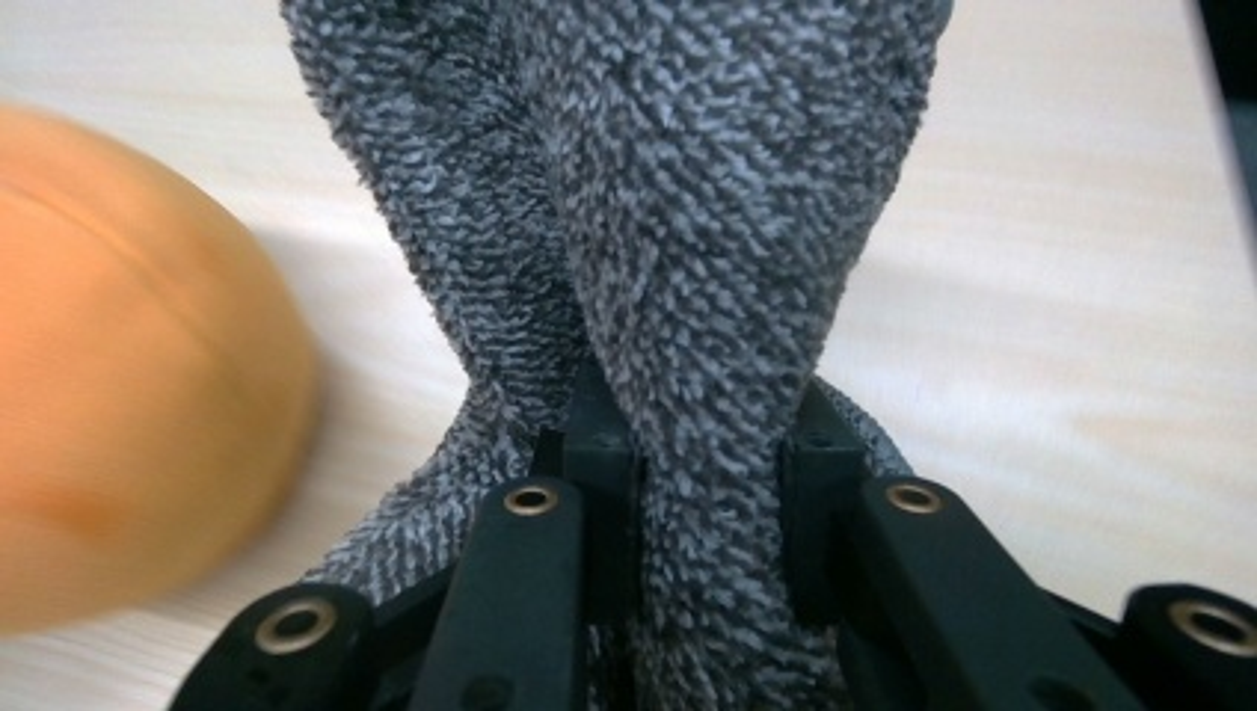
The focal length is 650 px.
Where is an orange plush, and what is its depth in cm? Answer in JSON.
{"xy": [158, 368], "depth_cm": 13.0}
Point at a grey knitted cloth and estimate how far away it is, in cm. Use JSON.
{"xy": [629, 155], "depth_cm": 6.8}
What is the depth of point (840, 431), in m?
0.077
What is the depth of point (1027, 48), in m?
0.244
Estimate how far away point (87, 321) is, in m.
0.124
